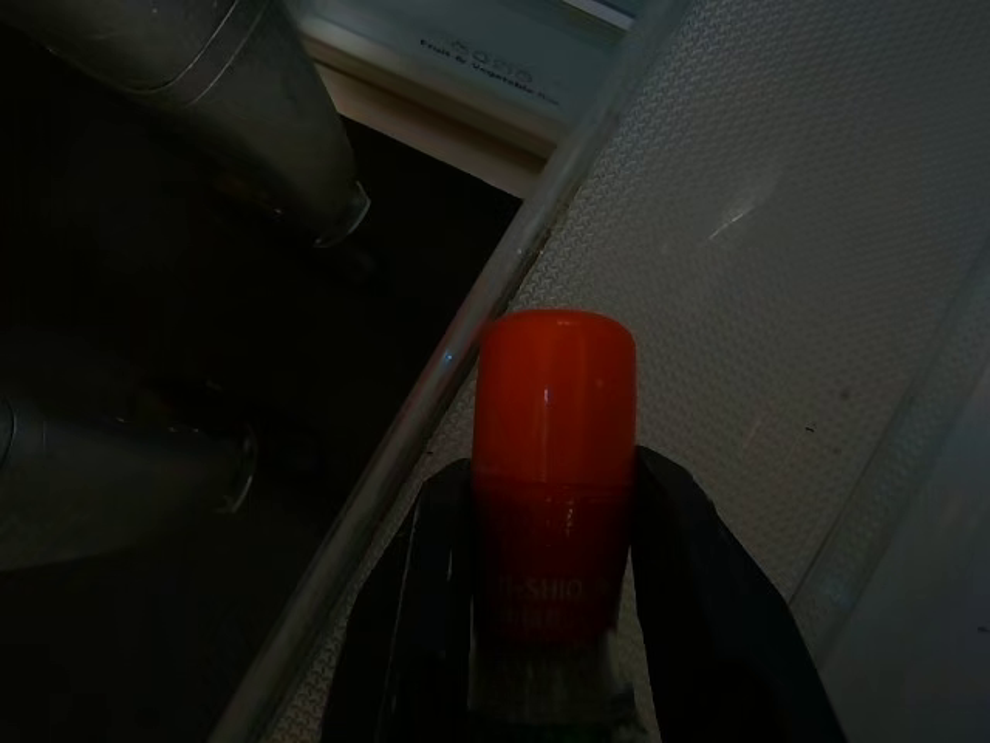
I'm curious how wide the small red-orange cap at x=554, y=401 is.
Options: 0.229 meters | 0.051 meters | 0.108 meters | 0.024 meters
0.024 meters
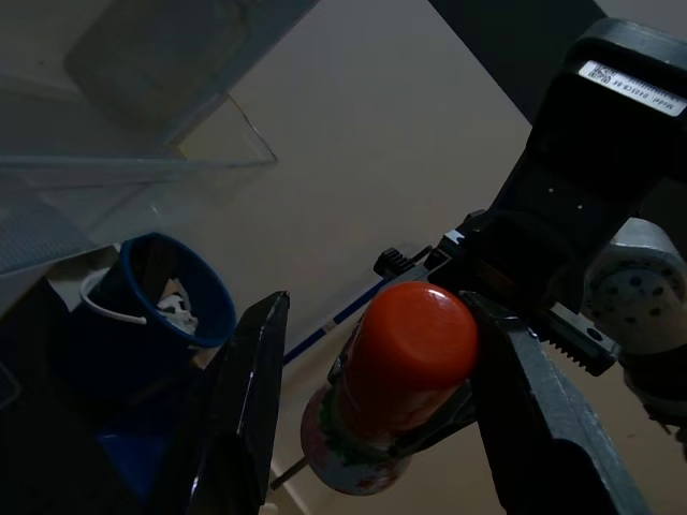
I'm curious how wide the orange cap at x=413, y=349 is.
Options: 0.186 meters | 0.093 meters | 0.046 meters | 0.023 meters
0.023 meters
